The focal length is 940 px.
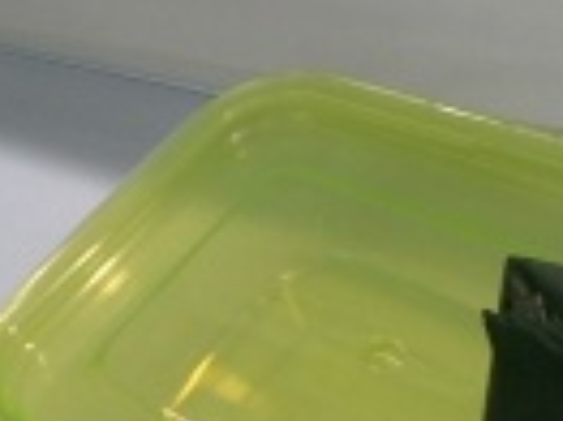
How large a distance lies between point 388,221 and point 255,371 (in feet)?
0.177

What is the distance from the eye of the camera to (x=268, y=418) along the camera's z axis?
21.7cm

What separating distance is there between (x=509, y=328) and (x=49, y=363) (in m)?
0.111

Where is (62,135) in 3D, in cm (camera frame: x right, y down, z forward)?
(-7.7, -2.6, 32.1)

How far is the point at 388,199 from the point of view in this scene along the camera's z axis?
0.255 metres

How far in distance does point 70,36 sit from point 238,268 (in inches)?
5.11

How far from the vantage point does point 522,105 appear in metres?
0.244

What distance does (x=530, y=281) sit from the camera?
10.4 centimetres

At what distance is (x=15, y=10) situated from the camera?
360 mm

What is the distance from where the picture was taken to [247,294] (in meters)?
0.245

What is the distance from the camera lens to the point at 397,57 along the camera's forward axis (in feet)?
0.889

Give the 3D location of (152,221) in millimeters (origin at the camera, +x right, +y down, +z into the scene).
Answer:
(-29, 3, 206)

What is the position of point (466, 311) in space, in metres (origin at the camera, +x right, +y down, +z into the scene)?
(0.042, 0.024, 0.224)

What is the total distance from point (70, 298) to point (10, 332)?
15 mm

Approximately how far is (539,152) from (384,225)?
0.222ft

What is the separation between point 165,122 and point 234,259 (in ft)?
0.233

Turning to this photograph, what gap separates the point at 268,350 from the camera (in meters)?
0.231

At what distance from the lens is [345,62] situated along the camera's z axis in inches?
10.88
